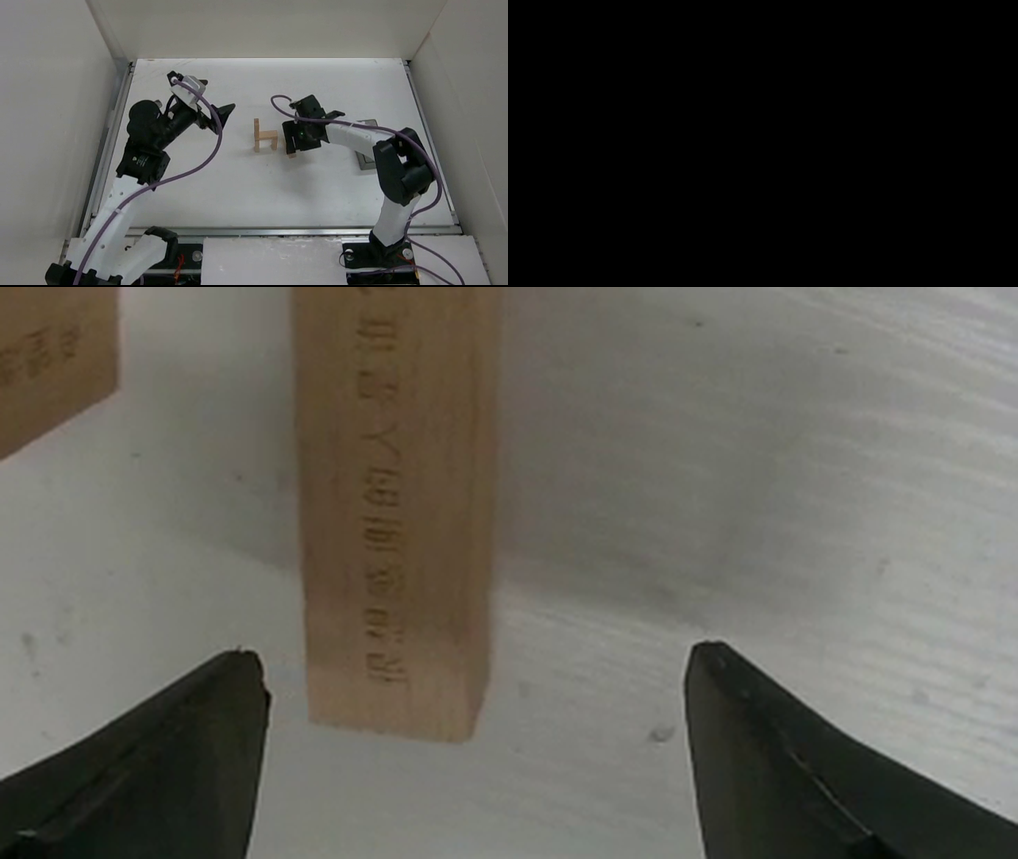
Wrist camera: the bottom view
(1) fingers to the single upright plank at (400, 468) how far
1. 6 centimetres
2. 13 centimetres
3. 3 centimetres
Solution: 3
